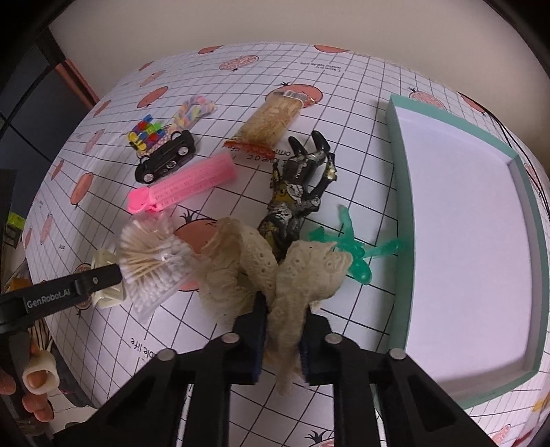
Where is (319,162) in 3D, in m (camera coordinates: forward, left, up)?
(0.151, -0.031, 0.061)

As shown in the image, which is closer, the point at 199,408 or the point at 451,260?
the point at 199,408

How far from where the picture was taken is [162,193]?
0.530ft

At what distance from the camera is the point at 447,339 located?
0.116 m

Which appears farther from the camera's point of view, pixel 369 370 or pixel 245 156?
pixel 245 156

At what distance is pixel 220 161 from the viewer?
0.163 m

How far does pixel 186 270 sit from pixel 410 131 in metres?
0.259

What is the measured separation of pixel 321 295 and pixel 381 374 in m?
0.053

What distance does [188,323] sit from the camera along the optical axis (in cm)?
14.9

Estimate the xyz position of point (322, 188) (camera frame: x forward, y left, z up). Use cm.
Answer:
(14.1, -3.0, 3.8)

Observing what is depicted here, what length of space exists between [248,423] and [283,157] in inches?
9.11

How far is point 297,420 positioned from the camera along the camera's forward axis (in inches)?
4.58

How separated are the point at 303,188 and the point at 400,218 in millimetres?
81

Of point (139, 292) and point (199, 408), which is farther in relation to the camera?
point (139, 292)

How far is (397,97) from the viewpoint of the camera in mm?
162

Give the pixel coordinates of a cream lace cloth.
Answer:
(272, 272)

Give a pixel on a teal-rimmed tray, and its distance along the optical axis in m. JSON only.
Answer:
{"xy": [399, 172], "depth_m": 0.154}

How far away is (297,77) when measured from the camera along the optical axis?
0.233 m

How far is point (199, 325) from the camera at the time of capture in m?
0.148
